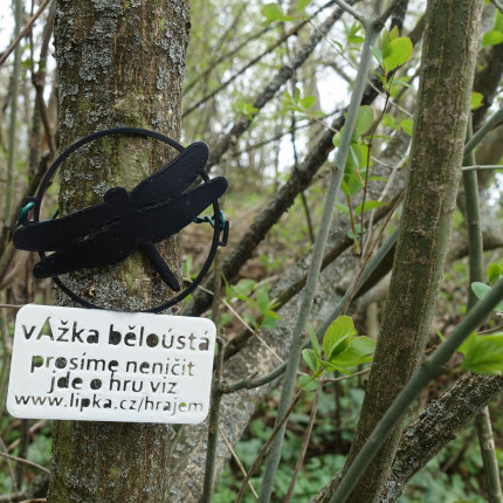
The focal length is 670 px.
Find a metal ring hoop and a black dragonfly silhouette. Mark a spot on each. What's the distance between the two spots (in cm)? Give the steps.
Metal ring hoop: pixel (178, 149), depth ≈ 29.7 cm
Black dragonfly silhouette: pixel (125, 221), depth ≈ 28.2 cm
Gap across the image ≈ 4.0 cm
Depth gap = 29.7 - 28.2 = 1.5 cm
Straight-line distance = sqrt(gap across the image^2 + depth gap^2) = sqrt(4.0^2 + 1.5^2) = 4.3 cm
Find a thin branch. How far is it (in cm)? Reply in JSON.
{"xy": [316, 262], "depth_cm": 31.8}
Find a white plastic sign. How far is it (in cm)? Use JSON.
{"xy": [110, 365], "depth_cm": 29.6}
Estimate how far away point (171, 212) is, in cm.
29.2
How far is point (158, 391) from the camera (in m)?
0.299
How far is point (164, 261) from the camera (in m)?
0.297
